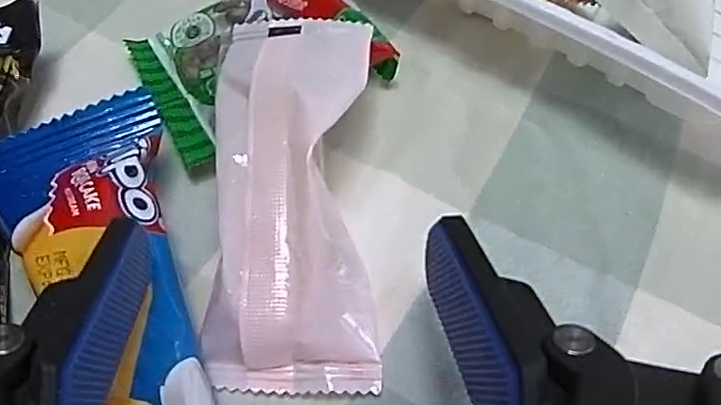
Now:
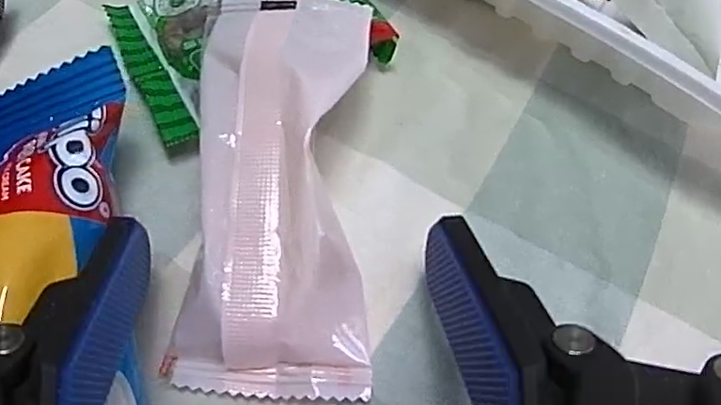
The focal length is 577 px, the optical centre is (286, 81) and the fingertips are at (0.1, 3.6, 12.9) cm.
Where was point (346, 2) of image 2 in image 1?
[349, 24]
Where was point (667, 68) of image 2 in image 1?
[656, 68]
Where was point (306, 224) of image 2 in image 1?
[313, 232]
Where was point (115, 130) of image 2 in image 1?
[155, 154]
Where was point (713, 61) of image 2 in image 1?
[704, 58]
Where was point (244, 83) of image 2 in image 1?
[254, 105]
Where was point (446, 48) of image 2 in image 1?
[448, 62]
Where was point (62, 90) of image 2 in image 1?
[102, 121]
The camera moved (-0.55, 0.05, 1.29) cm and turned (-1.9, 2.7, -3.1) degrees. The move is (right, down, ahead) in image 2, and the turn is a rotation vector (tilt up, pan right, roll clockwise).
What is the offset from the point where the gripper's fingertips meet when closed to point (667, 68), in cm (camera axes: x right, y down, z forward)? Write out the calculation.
Match in image 1: (656, 68)
Lens distortion: too large to triangulate
Estimated depth ≈ 12.9 cm
Right of the camera ≈ 10.1 cm
Down from the camera ≈ -0.3 cm
Offset = (right, down, depth) − fingertips = (10.1, -0.3, 12.9) − (0.1, 3.6, 12.9) = (10.0, -3.9, 0.0) cm
If I closed now, would that point be between the fingertips? no
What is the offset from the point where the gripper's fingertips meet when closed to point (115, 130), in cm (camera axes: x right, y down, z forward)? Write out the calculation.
Match in image 1: (155, 154)
Lens distortion: small
Without the rotation = (155, 154) rotated by (1.9, -2.7, 3.1) degrees = (123, 127)
Parallax in x = 123 − 115 = 8 px, too small to triangulate
Estimated depth ≈ 14.1 cm
Right of the camera = (x − centre x) × depth ÷ focal length = (115 − 286) × 14.1 ÷ 577 = -4.2 cm
Down from the camera = (y − centre y) × depth ÷ focal length = (130 − 81) × 14.1 ÷ 577 = 1.2 cm
Offset = (right, down, depth) − fingertips = (-4.2, 1.2, 14.1) − (0.1, 3.6, 12.9) = (-4.3, -2.4, 1.2) cm
If I closed now, would that point be between the fingertips? no
